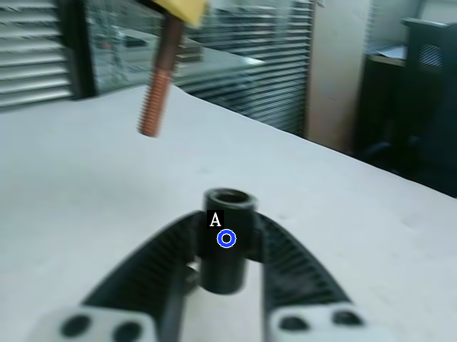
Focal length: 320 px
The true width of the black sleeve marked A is 0.02 metres.
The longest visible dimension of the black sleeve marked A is 0.04 metres.
